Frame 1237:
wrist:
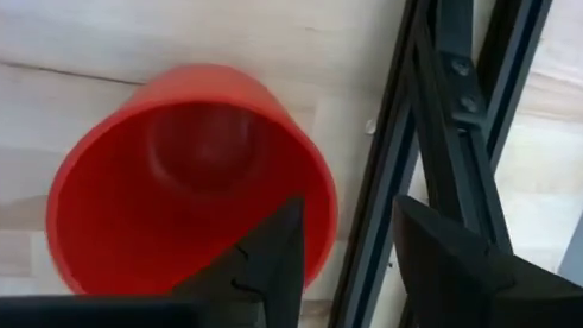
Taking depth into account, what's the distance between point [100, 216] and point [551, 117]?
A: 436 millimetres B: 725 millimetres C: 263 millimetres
C
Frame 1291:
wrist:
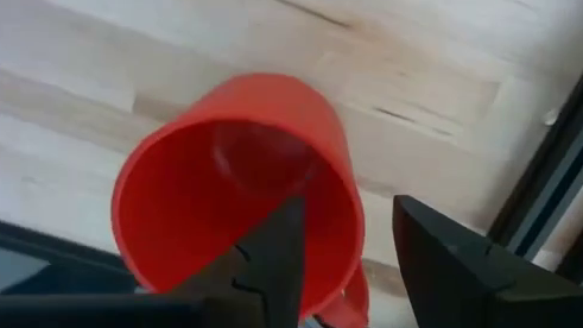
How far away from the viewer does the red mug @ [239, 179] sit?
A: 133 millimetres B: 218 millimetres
B
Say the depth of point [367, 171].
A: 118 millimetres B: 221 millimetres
B
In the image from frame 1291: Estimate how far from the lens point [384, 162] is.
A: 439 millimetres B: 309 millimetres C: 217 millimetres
C
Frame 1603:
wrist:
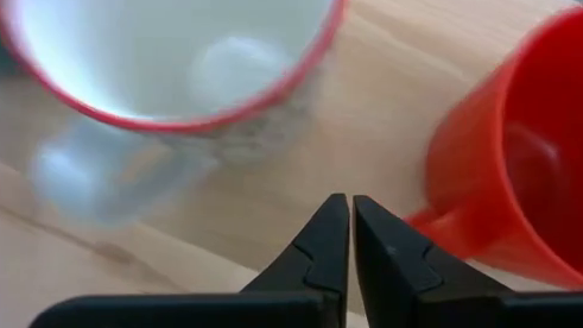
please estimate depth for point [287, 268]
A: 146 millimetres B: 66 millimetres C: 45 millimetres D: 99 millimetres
B
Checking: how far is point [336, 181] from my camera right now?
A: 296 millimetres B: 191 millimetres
B
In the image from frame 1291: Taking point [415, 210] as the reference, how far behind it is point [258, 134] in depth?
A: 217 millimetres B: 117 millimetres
B
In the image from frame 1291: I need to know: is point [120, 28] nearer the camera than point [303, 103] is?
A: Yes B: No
B
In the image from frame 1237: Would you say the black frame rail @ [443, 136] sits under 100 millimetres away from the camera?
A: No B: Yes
A
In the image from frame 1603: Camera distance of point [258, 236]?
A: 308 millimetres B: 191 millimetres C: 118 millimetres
B
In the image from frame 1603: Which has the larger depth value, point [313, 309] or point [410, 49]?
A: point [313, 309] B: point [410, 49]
B
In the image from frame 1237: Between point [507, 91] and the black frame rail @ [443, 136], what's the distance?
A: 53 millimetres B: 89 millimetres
B
